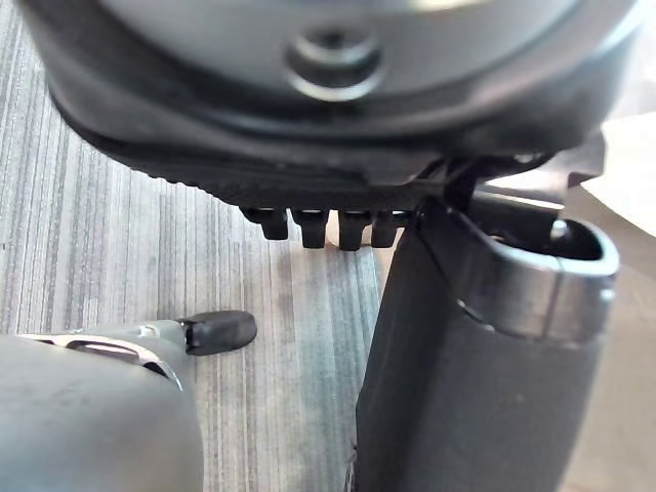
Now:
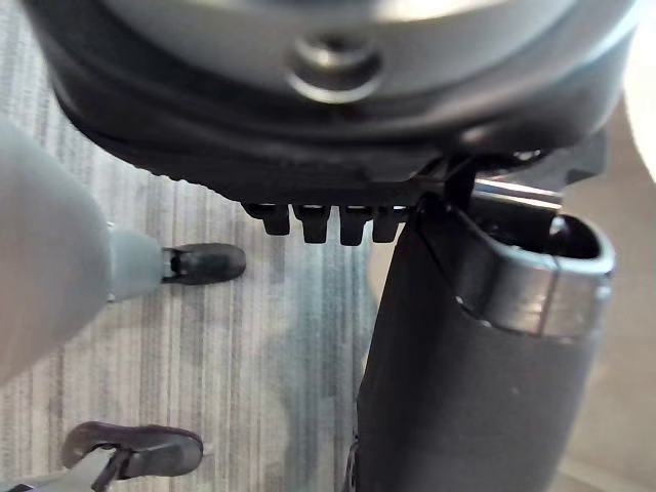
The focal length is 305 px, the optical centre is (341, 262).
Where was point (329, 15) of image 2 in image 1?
moved
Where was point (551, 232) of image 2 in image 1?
on the gripper
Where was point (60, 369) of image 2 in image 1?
hidden
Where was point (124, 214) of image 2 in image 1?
[138, 290]
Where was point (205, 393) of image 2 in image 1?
[221, 471]
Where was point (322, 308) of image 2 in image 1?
[336, 365]
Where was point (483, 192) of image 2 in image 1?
moved
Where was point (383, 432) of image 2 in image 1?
on the gripper
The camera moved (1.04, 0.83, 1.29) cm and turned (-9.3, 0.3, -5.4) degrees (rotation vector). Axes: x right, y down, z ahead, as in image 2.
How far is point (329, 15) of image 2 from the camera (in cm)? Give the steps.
Same point in image 1: it moved, so can't triangulate
Depth by eye ≈ 4.3 cm
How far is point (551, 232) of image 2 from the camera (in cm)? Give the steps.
Same point in image 1: it moves with the camera, so can't triangulate
Depth by eye ≈ 5.8 cm
